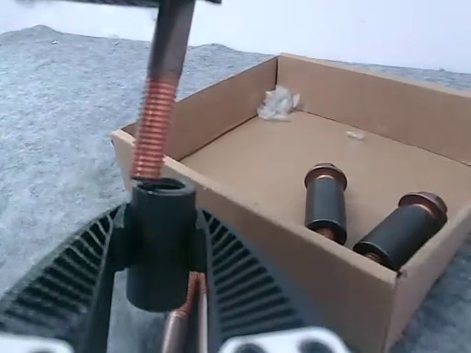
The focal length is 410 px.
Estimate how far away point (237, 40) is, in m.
0.477
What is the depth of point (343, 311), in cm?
14.3
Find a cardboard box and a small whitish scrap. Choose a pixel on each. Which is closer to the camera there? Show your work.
Cardboard box: pixel (246, 163), depth ≈ 26.0 cm
Small whitish scrap: pixel (281, 101), depth ≈ 30.6 cm
Comparison: 26.0 < 30.6
Closer: cardboard box
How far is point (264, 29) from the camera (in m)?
0.452
